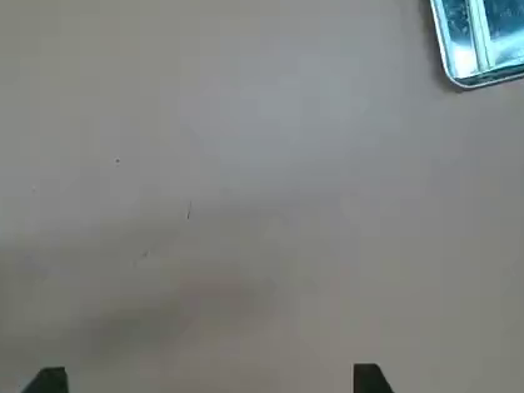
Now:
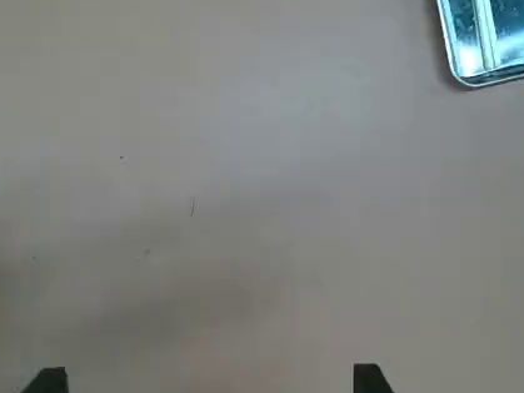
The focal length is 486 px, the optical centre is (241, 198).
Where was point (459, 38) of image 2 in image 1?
[453, 39]
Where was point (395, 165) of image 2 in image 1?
[391, 167]
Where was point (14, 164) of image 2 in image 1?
[12, 169]
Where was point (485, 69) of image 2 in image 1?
[480, 70]
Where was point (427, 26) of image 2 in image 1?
[421, 28]
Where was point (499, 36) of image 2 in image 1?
[493, 38]
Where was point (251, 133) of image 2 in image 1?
[248, 136]
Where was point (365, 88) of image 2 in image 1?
[361, 90]
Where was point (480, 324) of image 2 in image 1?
[478, 325]
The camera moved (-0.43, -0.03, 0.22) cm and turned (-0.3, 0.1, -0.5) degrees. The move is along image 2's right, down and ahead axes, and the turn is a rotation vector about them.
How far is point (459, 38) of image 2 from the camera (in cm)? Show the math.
Same point in image 1: (453, 39)
Lens distortion: small
Corrected for the turn = (453, 39) rotated by (0.3, -0.1, 0.5) degrees = (454, 38)
Parallax in x = 454 - 459 = -5 px, too small to triangulate
Depth ~ 50.5 cm
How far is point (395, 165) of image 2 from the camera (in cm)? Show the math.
Same point in image 1: (391, 167)
Lens distortion: small
Corrected for the turn = (391, 167) rotated by (0.3, -0.1, 0.5) degrees = (390, 166)
Parallax in x = 390 - 395 = -5 px, too small to triangulate
Depth ~ 52.5 cm
